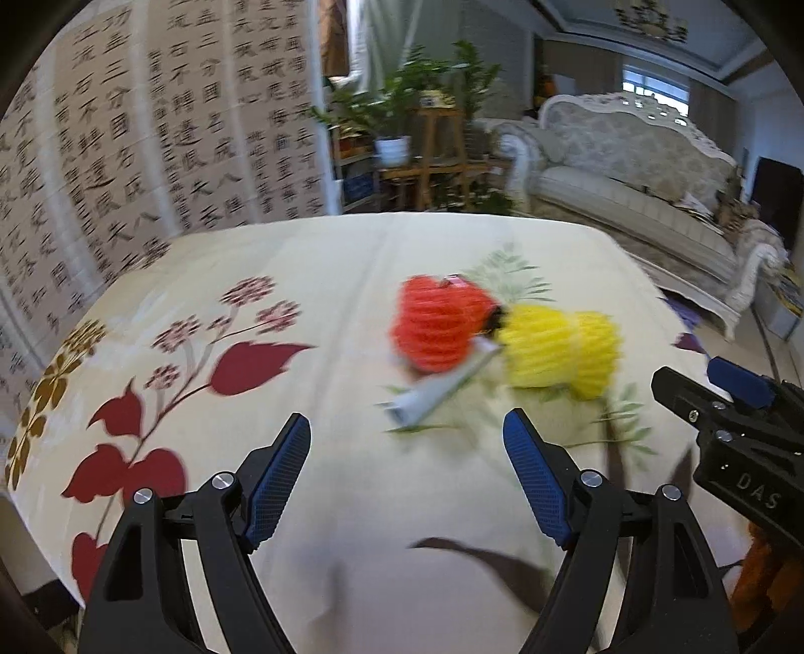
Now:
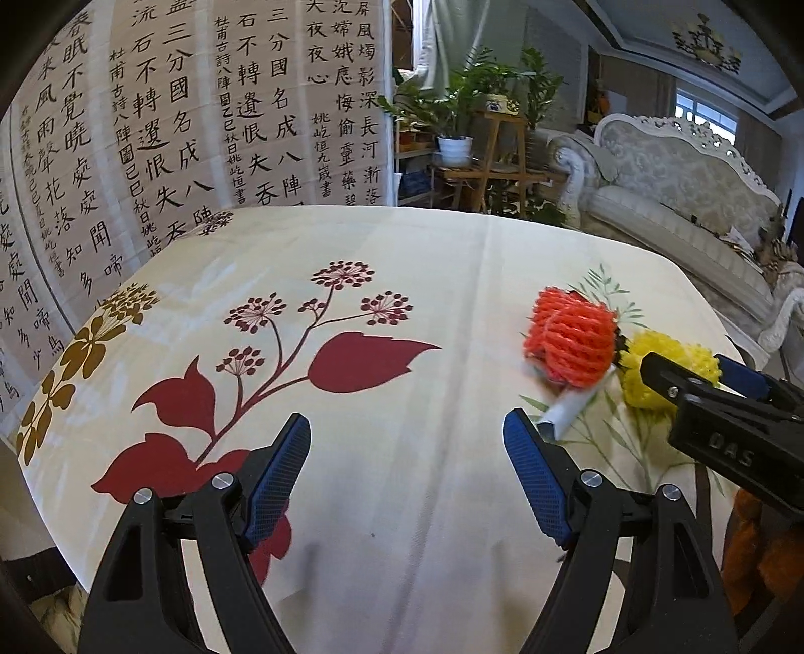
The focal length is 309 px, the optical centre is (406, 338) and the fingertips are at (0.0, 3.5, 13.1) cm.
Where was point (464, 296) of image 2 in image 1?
[349, 296]
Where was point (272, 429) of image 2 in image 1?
[179, 430]
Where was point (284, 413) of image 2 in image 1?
[189, 417]
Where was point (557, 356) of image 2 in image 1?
[414, 343]
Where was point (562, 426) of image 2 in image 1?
[417, 411]
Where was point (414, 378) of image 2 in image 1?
[288, 377]
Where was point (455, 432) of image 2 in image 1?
[315, 424]
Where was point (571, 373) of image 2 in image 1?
[427, 358]
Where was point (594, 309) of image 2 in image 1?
[457, 291]
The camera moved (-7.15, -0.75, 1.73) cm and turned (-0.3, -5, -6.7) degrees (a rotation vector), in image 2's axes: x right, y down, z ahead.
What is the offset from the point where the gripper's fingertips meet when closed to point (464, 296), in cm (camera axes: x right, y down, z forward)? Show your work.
Same point in image 1: (349, 296)
Lens distortion: small
With the camera's turn undone = (349, 296) rotated by (0.3, 5, 6.7) degrees = (382, 290)
Disparity in x = 382 − 464 = -82 px
Pixels from centre = 382 − 406 = -24 px
Depth = (focal length × move right − pixels from centre × move ahead) ÷ disparity = (309 × (-7.15) − (-24) × 1.73) ÷ (-82) = (-2209.35 − (-41.52)) ÷ (-82) = -2167.83 ÷ (-82) = 26.4 cm
Right of the camera ≈ 5.1 cm
Down from the camera ≈ -3.7 cm
From the fingertips = (right, down, depth) − fingertips = (5.1, -3.7, 26.4) − (0.0, 3.5, 13.1) = (5.1, -7.2, 13.3) cm
Would the fingertips close on that exact spot? no
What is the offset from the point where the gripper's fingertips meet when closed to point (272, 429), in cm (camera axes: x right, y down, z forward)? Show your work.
Same point in image 1: (179, 430)
Lens distortion: too large to triangulate
Depth by eye ≈ 16.1 cm
Right of the camera ≈ -7.7 cm
Down from the camera ≈ 5.3 cm
From the fingertips = (right, down, depth) − fingertips = (-7.7, 5.3, 16.1) − (0.0, 3.5, 13.1) = (-7.7, 1.8, 3.0) cm
Would the fingertips close on that exact spot? no
